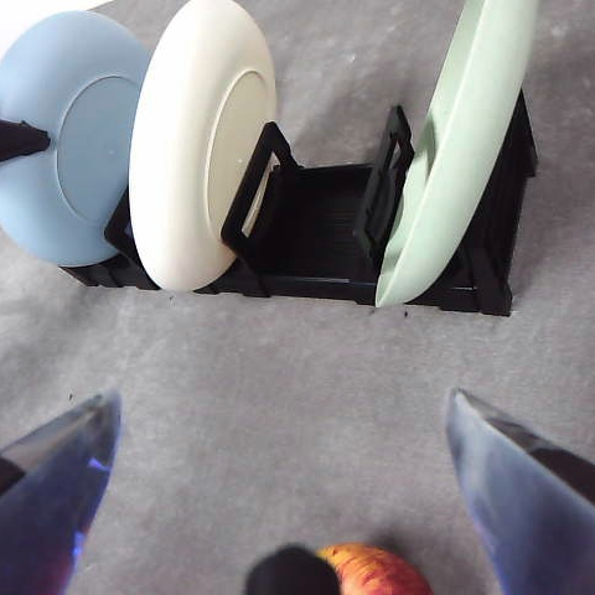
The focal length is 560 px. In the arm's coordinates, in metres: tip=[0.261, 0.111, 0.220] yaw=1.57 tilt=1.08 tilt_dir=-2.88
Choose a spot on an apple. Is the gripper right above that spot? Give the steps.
Apple: pixel (374, 572)
Going straight down, the gripper lands at: (458, 576)
Error right in the image ≈ -0.026 m
Error up in the image ≈ -0.006 m
Image right, in the arm's axes = (cos(yaw), sin(yaw)) = (cos(1.57), sin(1.57)) = (0.001, 1.000)
Image up, in the arm's axes = (-sin(yaw), cos(yaw)) = (-1.000, 0.001)
Move = error right * image right + error up * image up = -0.026 * (0.001, 1.000) + (-0.006) * (-1.000, 0.001) = (0.006, -0.026) m
Target = tip + move = (0.261, 0.111) + (0.006, -0.026) = (0.267, 0.085) m
Distance to move = sqrt(0.006^2 + (-0.026)^2) = 0.027 m
Lined up (within 0.02 m)? 0.027 >= 0.02, so no
